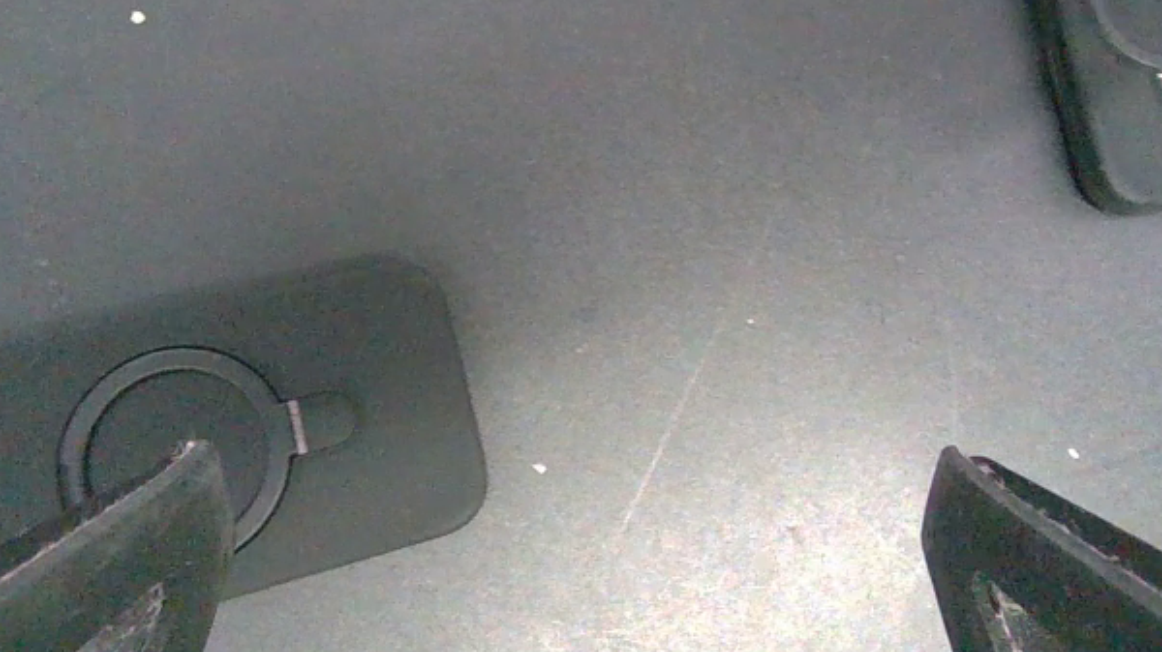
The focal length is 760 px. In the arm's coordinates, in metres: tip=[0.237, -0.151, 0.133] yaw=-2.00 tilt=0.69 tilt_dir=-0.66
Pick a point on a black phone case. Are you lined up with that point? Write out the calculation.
Black phone case: at (1124, 113)
Going straight down, the gripper lands at: (502, 445)
Gap right in the picture ~ 0.208 m
Gap up in the picture ~ 0.110 m
Picture right, in the arm's axes = (cos(yaw), sin(yaw)) = (cos(-2.00), sin(-2.00)) = (-0.416, -0.909)
Picture up, in the arm's axes = (-sin(yaw), cos(yaw)) = (0.909, -0.416)
Move = gap right * picture right + gap up * picture up = 0.208 * (-0.416, -0.909) + 0.110 * (0.909, -0.416) = (0.013, -0.235) m
Target = tip + move = (0.237, -0.151) + (0.013, -0.235) = (0.250, -0.386) m
Length of the move = sqrt(0.013**2 + (-0.235)**2) = 0.235 m
Lined up (within 0.02 m)? 0.235 >= 0.02, so no
